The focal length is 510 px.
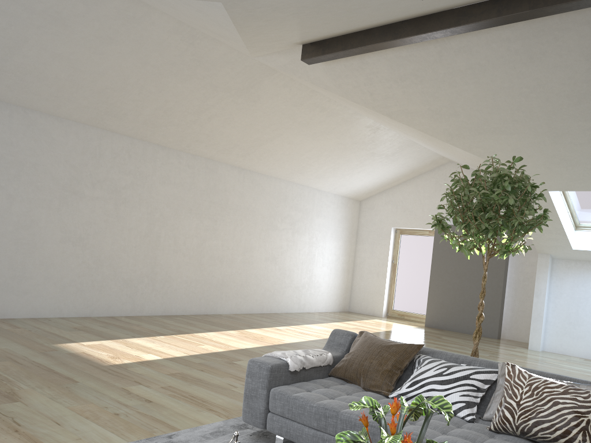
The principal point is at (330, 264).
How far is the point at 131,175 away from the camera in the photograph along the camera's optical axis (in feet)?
26.0

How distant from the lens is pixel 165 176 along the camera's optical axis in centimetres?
840

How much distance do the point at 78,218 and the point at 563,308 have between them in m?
7.98

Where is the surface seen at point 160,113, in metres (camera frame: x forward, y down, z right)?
(7.41, -2.17, -2.46)

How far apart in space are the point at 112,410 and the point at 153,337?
3.05m

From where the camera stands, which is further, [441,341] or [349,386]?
[441,341]

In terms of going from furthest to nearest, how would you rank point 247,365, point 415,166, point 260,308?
point 415,166
point 260,308
point 247,365

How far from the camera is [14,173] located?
665 centimetres

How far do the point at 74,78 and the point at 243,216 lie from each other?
4027mm

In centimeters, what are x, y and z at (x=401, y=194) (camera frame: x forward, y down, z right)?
(1207, -165, 166)

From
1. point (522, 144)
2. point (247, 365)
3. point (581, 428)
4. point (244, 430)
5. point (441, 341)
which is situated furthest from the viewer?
point (441, 341)

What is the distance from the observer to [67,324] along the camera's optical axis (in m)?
6.76

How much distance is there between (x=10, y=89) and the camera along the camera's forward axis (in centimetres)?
629

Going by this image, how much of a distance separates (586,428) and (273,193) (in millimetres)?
8641

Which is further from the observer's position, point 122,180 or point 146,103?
point 122,180

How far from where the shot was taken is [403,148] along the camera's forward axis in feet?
33.5

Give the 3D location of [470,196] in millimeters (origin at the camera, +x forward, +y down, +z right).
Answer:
(3295, -431, 895)

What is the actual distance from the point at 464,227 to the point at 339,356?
1226mm

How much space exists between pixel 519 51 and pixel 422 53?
1.01m

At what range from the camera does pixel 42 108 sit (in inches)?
266

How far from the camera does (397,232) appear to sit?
1228 centimetres

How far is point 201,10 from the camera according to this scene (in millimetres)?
4118

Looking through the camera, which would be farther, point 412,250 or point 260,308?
point 412,250
